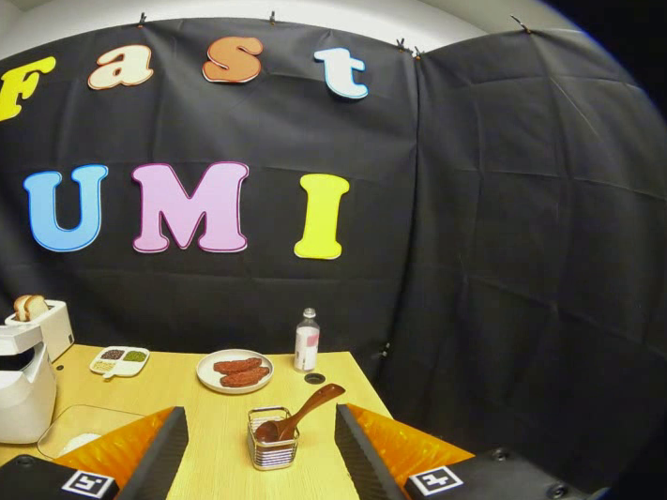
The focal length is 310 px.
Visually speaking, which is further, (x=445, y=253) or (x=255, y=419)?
(x=445, y=253)

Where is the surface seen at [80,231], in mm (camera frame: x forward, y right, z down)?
(689, -773, -90)

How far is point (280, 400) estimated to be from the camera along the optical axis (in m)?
0.597

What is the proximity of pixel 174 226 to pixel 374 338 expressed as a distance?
2.739 feet

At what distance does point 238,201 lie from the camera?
2.823ft

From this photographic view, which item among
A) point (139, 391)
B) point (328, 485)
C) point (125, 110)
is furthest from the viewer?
point (125, 110)

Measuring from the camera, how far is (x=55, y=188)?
63.0cm

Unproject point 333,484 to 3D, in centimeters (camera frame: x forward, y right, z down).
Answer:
(35.3, 3.4, 43.1)

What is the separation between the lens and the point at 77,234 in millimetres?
686

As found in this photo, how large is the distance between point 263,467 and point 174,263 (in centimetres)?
69.8

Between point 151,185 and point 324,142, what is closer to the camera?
point 151,185

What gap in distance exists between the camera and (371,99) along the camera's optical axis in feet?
3.233

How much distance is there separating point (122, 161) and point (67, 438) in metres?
0.864

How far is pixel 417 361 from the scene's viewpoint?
0.994m

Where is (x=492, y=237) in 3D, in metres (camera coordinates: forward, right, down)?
(0.833, 0.499, -0.053)

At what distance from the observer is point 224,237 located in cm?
85.9

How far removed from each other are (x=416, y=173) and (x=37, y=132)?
54.26 inches

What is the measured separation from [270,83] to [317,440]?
3.692 ft

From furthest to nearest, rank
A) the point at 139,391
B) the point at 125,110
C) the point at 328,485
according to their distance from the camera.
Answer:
the point at 125,110 > the point at 139,391 > the point at 328,485

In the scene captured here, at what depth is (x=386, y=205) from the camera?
1.041 metres

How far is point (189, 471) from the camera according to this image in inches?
12.77

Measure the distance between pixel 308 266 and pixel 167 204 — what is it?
494 mm
